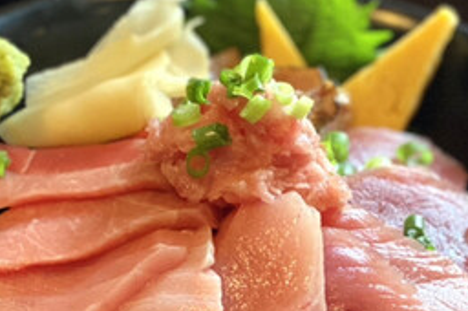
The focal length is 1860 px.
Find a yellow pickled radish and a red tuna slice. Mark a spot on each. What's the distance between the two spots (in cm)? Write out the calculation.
Yellow pickled radish: pixel (401, 74), depth ~ 48.7 cm
Red tuna slice: pixel (66, 231), depth ~ 42.5 cm
Gap across the image ~ 8.7 cm
Depth gap = 48.7 - 42.5 = 6.2 cm
Distance = sqrt(gap across the image**2 + depth gap**2) = sqrt(8.7**2 + 6.2**2) = 10.7 cm
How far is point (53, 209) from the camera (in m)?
0.431
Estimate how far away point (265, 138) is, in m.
0.420
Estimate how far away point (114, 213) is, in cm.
42.9
